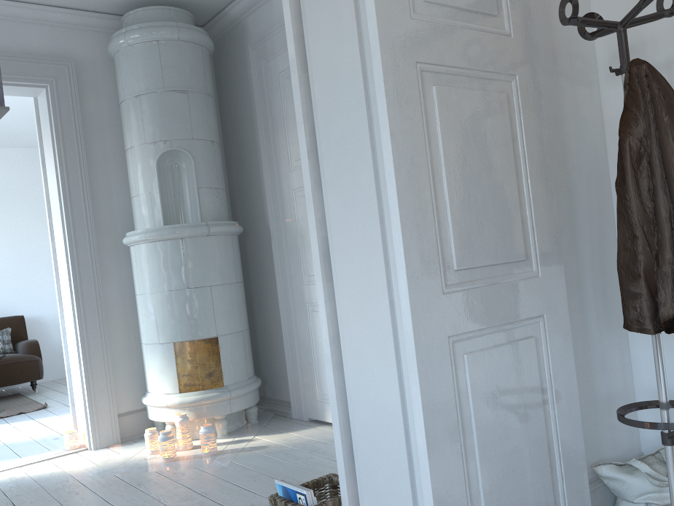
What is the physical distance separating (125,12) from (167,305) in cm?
198

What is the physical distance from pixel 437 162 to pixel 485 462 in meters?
0.81

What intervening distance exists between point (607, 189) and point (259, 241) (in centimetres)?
268

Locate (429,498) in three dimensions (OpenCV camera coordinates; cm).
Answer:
(23, 61, 160)

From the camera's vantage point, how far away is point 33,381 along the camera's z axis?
22.2ft

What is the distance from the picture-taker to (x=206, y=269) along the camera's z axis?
13.1ft

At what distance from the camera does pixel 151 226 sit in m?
4.03

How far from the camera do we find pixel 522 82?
196 centimetres

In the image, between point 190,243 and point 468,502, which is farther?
point 190,243

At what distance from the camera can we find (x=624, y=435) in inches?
90.4

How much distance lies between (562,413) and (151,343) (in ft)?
9.06

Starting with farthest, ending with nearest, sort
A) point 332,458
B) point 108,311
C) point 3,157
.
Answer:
point 3,157, point 108,311, point 332,458

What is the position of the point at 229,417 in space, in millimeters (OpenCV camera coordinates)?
(-684, 1050, 4094)

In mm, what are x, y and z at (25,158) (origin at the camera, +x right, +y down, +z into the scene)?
(-3730, -1128, 7713)

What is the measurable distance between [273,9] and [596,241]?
2756 mm

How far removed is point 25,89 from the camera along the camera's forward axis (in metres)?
4.08

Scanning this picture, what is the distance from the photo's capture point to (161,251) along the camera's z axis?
3.95m

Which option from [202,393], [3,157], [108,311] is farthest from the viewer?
[3,157]

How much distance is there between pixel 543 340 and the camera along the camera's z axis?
75.7 inches

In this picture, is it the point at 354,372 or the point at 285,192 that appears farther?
the point at 285,192

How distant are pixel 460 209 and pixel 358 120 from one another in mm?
362

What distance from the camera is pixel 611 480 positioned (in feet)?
6.87

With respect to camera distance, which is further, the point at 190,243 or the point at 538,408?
the point at 190,243
